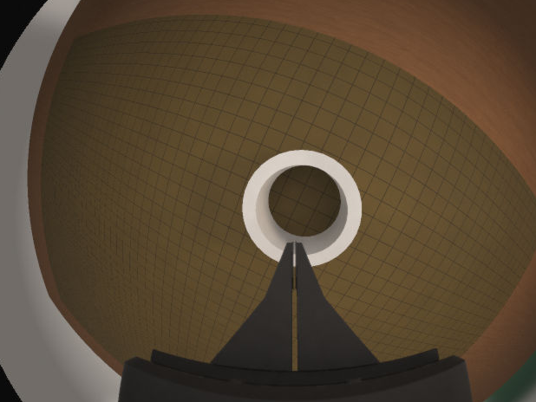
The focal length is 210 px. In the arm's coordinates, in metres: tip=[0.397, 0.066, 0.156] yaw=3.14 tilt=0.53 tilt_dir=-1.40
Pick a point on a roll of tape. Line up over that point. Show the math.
Roll of tape: pixel (278, 236)
Where the gripper would land: (305, 207)
Gap right in the picture: about -0.024 m
Gap up in the picture: about -0.024 m
Picture right, in the arm's axes = (cos(yaw), sin(yaw)) = (cos(3.14), sin(3.14)) = (-1.000, 0.002)
Picture up, in the arm's axes = (-sin(yaw), cos(yaw)) = (-0.002, -1.000)
Move = gap right * picture right + gap up * picture up = -0.024 * (-1.000, 0.002) + (-0.024) * (-0.002, -1.000) = (0.024, 0.024) m
Goal = tip + move = (0.397, 0.066) + (0.024, 0.024) = (0.421, 0.090) m
Distance to move = sqrt(0.024^2 + 0.024^2) = 0.034 m
Lined up to begin with (within 0.02 m)? 0.034 >= 0.02, so no
